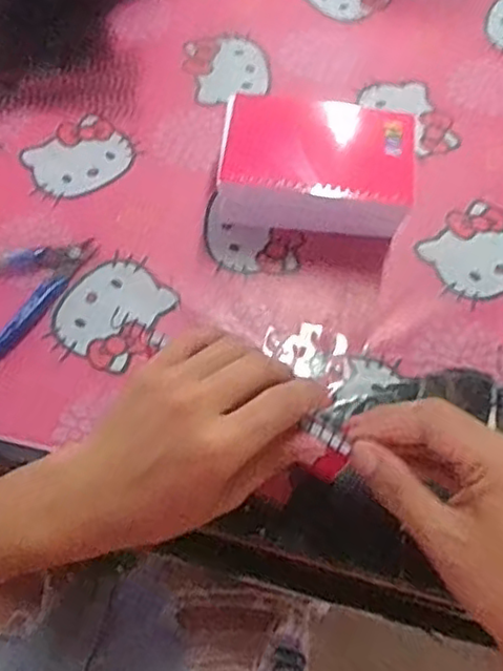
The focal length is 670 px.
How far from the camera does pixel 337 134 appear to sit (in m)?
0.47

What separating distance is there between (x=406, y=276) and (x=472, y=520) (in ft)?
0.69

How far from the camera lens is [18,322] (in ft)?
1.55

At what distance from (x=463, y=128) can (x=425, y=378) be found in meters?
0.22

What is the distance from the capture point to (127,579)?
602mm

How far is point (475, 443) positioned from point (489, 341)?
0.535 ft

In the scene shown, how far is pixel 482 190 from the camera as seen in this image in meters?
0.54

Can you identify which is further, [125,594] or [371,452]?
[125,594]

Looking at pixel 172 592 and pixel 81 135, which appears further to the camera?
pixel 172 592

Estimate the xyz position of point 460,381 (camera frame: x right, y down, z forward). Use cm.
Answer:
(14.2, 2.9, 48.7)

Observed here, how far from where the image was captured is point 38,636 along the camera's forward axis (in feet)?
1.85

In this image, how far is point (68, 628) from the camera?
572mm

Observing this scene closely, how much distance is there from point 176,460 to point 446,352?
24.1 centimetres

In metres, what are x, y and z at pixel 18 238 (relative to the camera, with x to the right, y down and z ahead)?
(-0.178, -0.074, 0.497)

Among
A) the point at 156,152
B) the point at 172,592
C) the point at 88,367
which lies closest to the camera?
the point at 88,367

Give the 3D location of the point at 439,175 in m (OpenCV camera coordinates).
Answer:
(0.151, -0.130, 0.546)

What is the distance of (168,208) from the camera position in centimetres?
51.6

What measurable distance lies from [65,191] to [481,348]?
332 mm

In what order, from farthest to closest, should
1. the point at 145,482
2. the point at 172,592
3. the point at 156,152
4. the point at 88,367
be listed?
the point at 172,592
the point at 156,152
the point at 88,367
the point at 145,482

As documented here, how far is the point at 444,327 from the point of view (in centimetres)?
49.9

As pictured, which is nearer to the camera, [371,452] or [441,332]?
[371,452]

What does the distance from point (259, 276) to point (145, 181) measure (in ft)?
0.40

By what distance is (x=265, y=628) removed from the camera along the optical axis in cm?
57.3
